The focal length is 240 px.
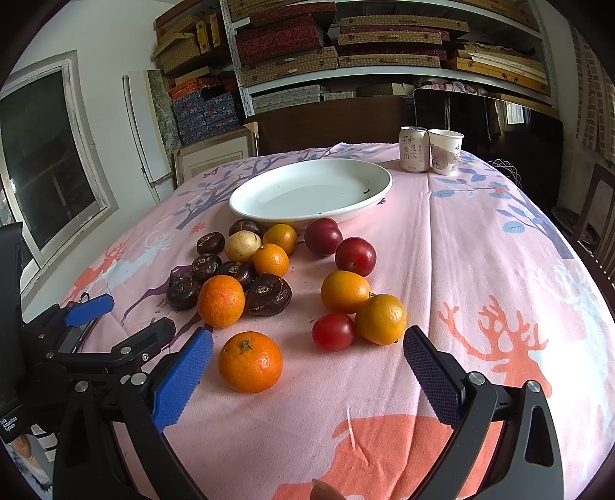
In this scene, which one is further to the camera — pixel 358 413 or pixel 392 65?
pixel 392 65

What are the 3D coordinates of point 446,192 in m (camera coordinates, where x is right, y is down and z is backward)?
(0.222, -0.114, -0.325)

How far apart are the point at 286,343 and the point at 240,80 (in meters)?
1.42

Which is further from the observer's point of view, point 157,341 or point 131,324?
point 131,324

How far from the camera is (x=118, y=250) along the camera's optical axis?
0.38 metres

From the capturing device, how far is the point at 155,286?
27.2 cm

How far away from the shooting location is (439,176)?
1.252 ft

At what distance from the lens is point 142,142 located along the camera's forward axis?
1.08 metres

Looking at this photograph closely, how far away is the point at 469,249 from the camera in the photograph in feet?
0.71

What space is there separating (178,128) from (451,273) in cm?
183.2

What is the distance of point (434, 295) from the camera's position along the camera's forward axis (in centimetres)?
18.3

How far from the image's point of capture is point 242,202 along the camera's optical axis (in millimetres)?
368

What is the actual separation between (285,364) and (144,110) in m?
1.70

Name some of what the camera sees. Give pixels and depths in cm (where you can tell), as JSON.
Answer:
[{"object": "pale yellow fruit", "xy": [242, 245], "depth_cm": 24.7}, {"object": "empty white plate", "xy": [381, 192]}, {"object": "paper cup", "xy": [444, 151], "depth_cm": 35.3}, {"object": "cherry tomato", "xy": [333, 332], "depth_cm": 15.7}, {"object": "drink can", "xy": [413, 149], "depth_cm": 38.7}]

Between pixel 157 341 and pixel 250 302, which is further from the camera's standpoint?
pixel 250 302

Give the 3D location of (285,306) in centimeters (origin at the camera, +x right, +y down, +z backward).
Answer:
(-2.1, 3.8, -20.2)

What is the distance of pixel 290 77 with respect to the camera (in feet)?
3.16

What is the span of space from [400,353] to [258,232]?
0.663ft
